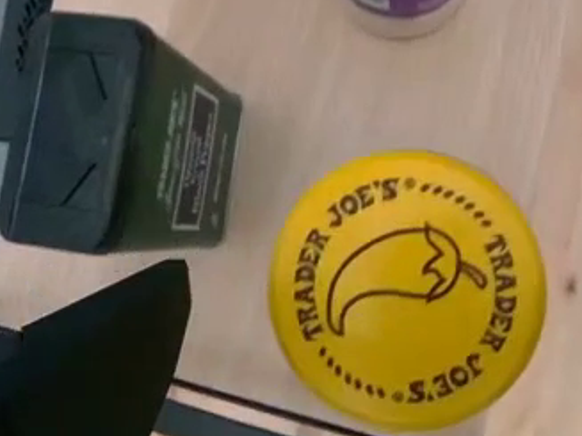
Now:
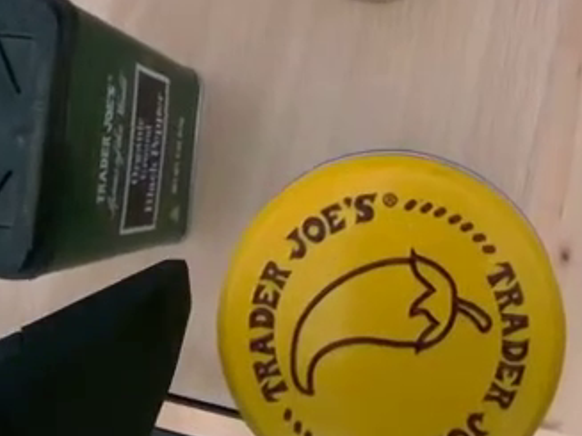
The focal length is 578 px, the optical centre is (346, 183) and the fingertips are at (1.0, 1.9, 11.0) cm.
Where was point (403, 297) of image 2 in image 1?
[418, 258]
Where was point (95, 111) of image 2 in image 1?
[163, 120]
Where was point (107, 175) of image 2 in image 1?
[166, 175]
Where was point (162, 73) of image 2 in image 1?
[213, 94]
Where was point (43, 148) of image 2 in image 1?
[123, 146]
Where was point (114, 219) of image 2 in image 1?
[169, 215]
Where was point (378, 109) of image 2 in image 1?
[399, 133]
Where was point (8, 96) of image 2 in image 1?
[96, 102]
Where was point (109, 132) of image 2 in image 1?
[171, 139]
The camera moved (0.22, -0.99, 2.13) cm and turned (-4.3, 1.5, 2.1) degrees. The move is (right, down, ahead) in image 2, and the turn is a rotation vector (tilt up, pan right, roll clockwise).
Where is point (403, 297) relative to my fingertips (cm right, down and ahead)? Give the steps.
In image 1: (418, 258)
Lens distortion: small
Without the rotation = (418, 258) rotated by (4.3, -1.5, -2.1) degrees = (404, 212)
Shift in y = 212 - 297 = -85 px
Pixels from centre = 212 - 183 = 29 px
Depth = (focal length * move down - pixels from centre * move ahead) / shift = (578 * (-0.99) - 29 * 2.13) / (-85) = (-572.22 - 61.77) / (-85) = -633.99 / (-85) = 7.5 cm
Right of the camera = (x - centre x) * depth / focal length = (403 - 346) * 7.5 / 578 = 0.7 cm
Down from the camera = (y - centre y) * depth / focal length = (297 - 183) * 7.5 / 578 = 1.5 cm
Offset = (right, down, depth) - fingertips = (0.7, 1.5, 7.5) - (1.0, 1.9, 11.0) = (-0.3, -0.4, -3.5) cm
Would closing now pinch that exact spot? maybe
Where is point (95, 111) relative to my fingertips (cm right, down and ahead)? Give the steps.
In image 1: (163, 120)
Lens distortion: small
Without the rotation = (163, 120) rotated by (4.3, -1.5, -2.1) degrees = (141, 82)
Shift in x = 141 - 95 = 46 px
Pixels from centre = 141 - 346 = -205 px
Depth = (focal length * move right - pixels from centre * move ahead) / shift = (578 * 0.22 - (-205) * 2.13) / 46 = (127.16 - (-436.65)) / 46 = 563.81 / 46 = 12.3 cm
Right of the camera = (x - centre x) * depth / focal length = (95 - 346) * 12.3 / 578 = -5.3 cm
Down from the camera = (y - centre y) * depth / focal length = (111 - 183) * 12.3 / 578 = -1.5 cm
Offset = (right, down, depth) - fingertips = (-5.3, -1.5, 12.3) - (1.0, 1.9, 11.0) = (-6.3, -3.4, 1.3) cm
Would closing now pinch that exact spot? no
